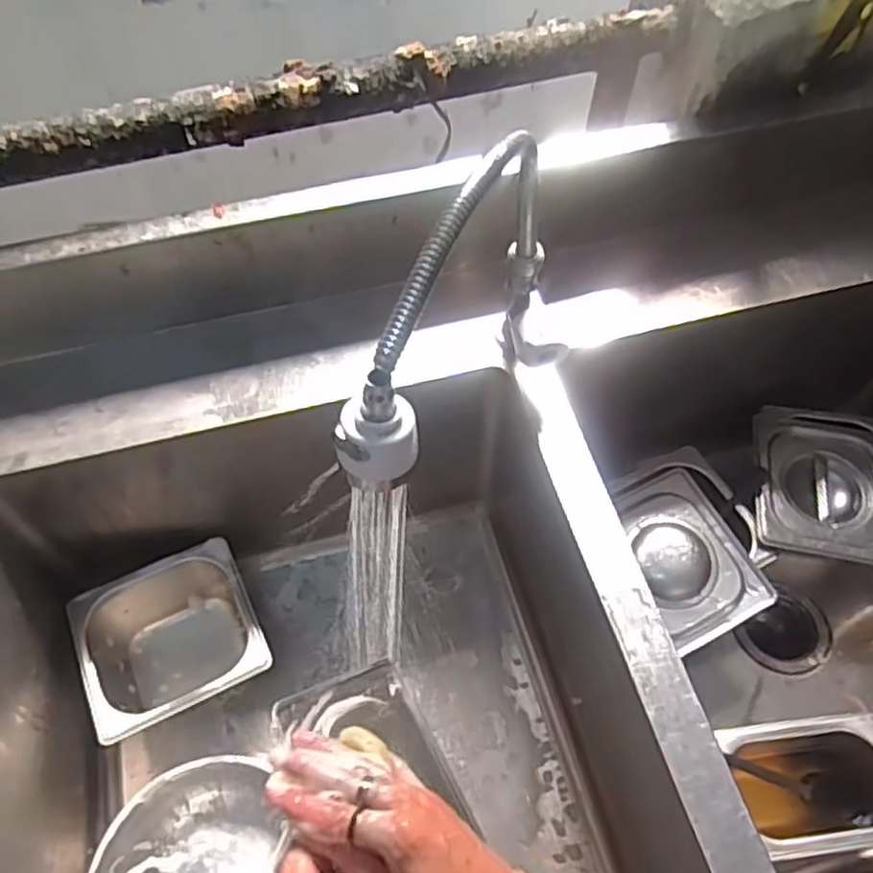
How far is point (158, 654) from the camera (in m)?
0.743
